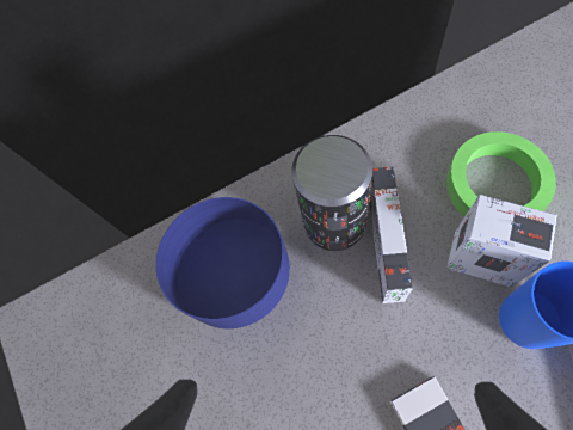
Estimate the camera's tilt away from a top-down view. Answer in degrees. 24
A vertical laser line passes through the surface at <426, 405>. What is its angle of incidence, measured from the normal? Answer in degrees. 0
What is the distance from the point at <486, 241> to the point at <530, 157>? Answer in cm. 15.8
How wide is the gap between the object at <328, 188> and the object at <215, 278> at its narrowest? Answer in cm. 2.5
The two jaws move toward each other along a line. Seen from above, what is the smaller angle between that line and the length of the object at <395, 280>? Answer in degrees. 85
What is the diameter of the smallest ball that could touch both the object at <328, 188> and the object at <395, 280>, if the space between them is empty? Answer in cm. 0.6
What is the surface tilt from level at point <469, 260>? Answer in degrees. 90
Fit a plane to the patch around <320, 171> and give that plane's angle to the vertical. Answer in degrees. 90
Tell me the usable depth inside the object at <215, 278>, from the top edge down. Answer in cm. 5.1
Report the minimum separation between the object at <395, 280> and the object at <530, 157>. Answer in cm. 6.4
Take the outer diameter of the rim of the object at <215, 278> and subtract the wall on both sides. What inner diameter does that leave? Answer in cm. 11.5
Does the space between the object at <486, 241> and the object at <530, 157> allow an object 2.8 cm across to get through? no
